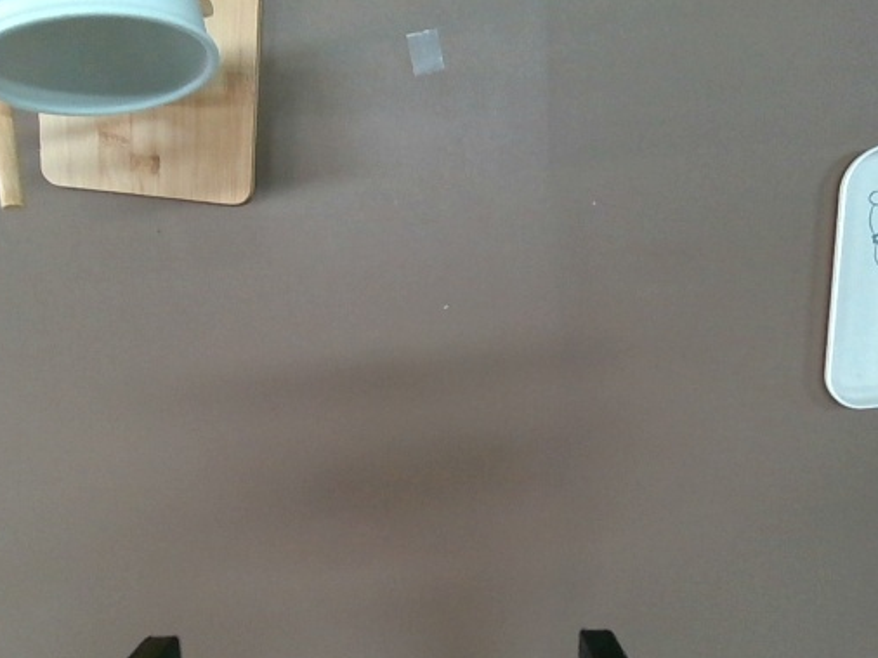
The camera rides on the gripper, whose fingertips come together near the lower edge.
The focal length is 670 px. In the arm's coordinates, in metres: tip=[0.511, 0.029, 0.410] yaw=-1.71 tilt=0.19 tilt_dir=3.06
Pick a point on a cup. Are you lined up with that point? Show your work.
Cup: at (85, 47)
Going straight down, the gripper lands at: (408, 329)
Gap right in the image ≈ -0.142 m
Gap up in the image ≈ 0.175 m
Image right, in the arm's axes = (cos(yaw), sin(yaw)) = (cos(-1.71), sin(-1.71)) = (-0.139, -0.990)
Image up, in the arm's axes = (-sin(yaw), cos(yaw)) = (0.990, -0.139)
Move = gap right * image right + gap up * image up = -0.142 * (-0.139, -0.990) + 0.175 * (0.990, -0.139) = (0.193, 0.116) m
Goal = tip + move = (0.511, 0.029) + (0.193, 0.116) = (0.704, 0.145) m
Distance to move = sqrt(0.193^2 + 0.116^2) = 0.225 m
Lined up (within 0.02 m)? 0.225 >= 0.02, so no
